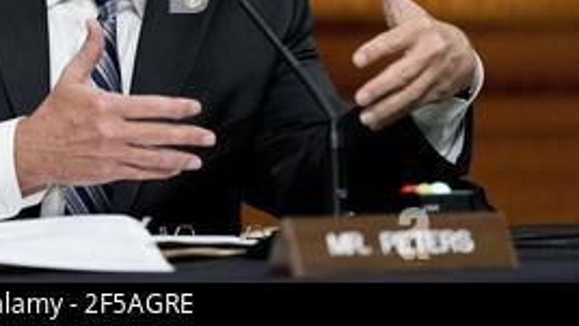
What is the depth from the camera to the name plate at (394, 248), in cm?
478.0
